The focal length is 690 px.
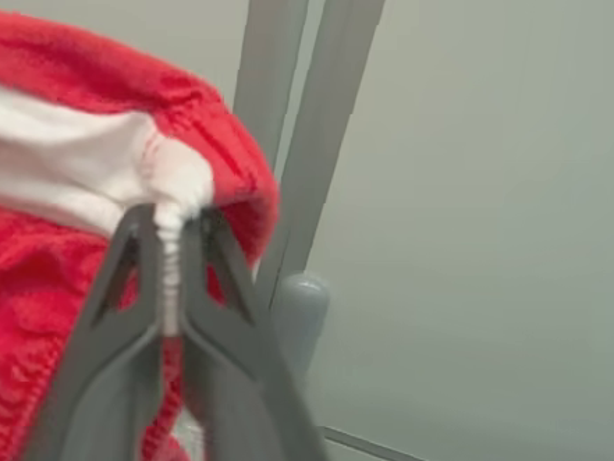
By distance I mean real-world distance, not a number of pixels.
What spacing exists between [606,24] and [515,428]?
0.33m

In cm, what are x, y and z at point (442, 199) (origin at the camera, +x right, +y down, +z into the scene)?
(8.6, -2.1, 48.1)

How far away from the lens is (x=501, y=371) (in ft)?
1.85

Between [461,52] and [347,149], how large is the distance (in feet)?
0.30

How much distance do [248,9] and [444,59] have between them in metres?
0.12

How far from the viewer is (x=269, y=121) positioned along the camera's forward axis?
1.487 ft

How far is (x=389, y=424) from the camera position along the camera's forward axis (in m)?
0.61

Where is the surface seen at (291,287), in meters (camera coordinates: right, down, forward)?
(-0.012, 0.042, 0.522)

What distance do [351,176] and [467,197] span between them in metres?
0.07

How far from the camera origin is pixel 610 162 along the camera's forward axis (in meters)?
0.46

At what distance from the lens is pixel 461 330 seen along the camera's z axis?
1.787ft

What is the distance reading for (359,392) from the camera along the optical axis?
591 mm

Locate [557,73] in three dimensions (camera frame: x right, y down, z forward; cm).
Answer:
(14.0, -9.1, 42.6)

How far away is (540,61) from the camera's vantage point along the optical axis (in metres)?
0.42

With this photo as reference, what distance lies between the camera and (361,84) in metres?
0.44

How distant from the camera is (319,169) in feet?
1.55

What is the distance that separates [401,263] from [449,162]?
87 millimetres
